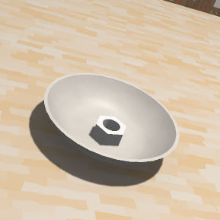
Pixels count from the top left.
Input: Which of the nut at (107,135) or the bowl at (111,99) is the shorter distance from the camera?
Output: Closer: the nut
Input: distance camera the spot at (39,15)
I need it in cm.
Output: Somewhere near 55.2 cm.
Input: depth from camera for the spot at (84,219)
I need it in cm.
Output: 29.5 cm, roughly.
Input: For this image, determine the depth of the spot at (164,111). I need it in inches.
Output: Its depth is about 15.7 in.
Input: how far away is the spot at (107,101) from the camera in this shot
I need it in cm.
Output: Approximately 41.4 cm.
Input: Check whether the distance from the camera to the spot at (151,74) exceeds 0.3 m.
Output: yes
